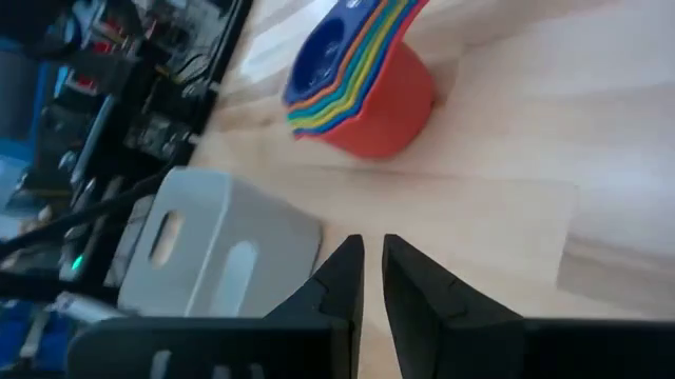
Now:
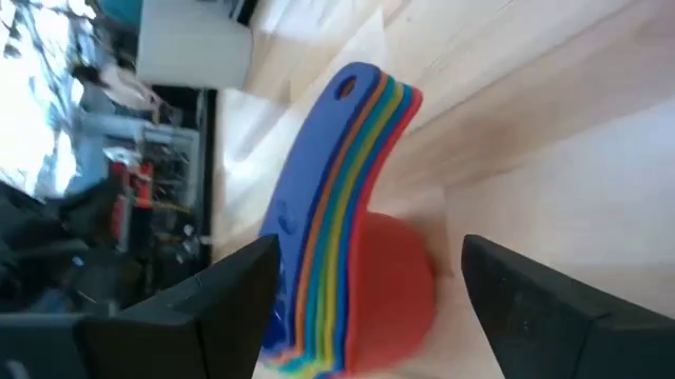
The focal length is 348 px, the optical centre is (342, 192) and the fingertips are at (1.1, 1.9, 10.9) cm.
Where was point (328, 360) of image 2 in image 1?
[350, 101]
